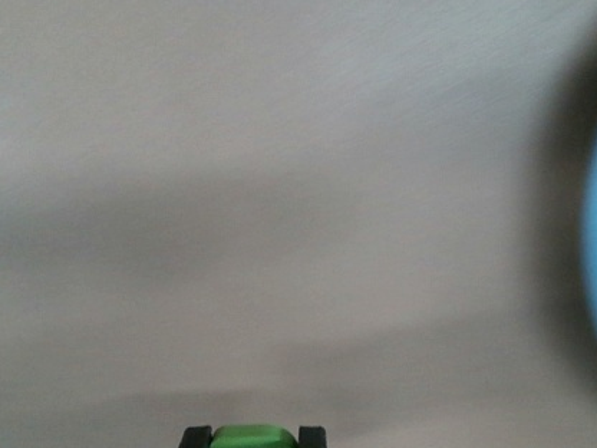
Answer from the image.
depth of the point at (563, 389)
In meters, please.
0.205 m
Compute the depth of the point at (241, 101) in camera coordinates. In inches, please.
7.2 in
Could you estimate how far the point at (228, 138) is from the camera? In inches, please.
7.3 in
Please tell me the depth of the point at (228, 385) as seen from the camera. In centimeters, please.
19.8 cm
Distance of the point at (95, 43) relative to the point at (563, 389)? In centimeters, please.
20.4 cm
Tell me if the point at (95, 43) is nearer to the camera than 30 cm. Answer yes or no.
yes
